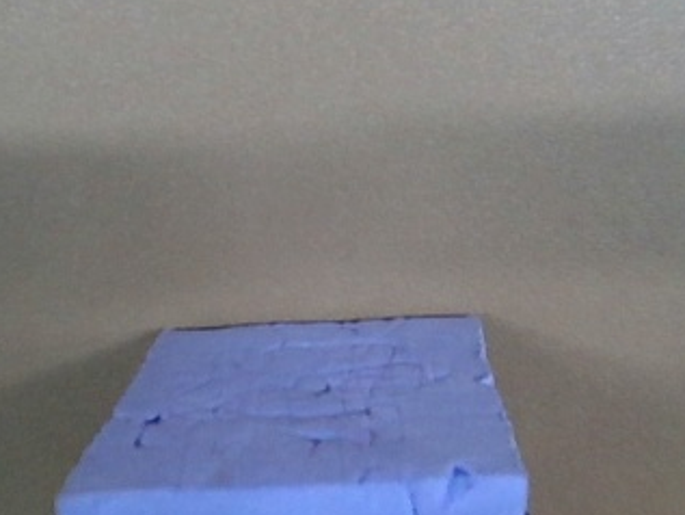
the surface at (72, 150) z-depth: 160 millimetres
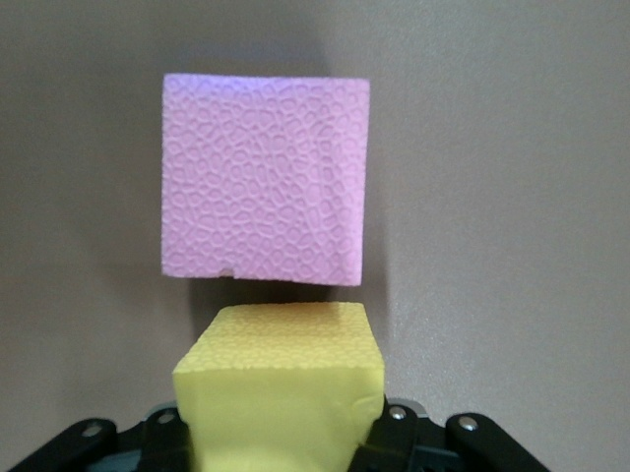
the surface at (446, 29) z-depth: 163 millimetres
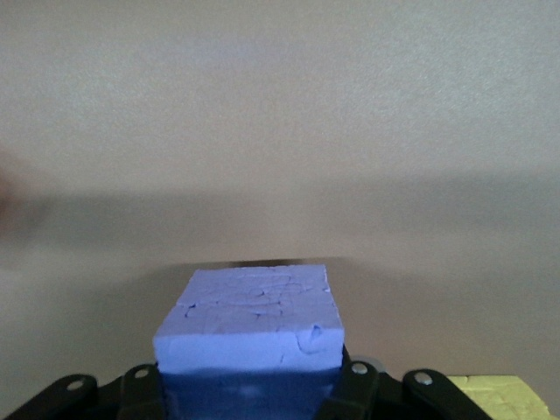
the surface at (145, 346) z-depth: 203 millimetres
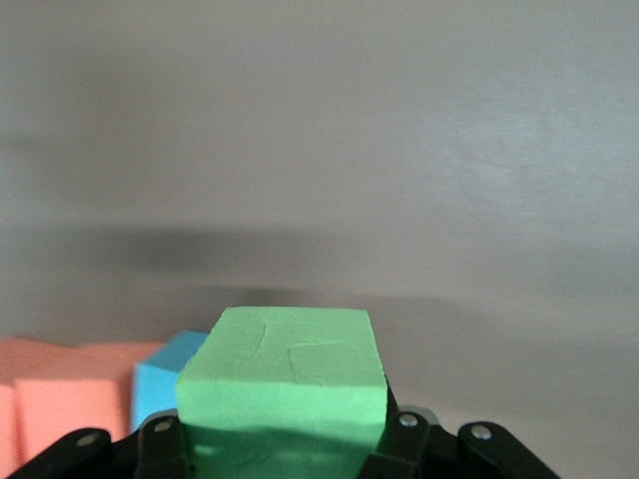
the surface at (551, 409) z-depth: 248 millimetres
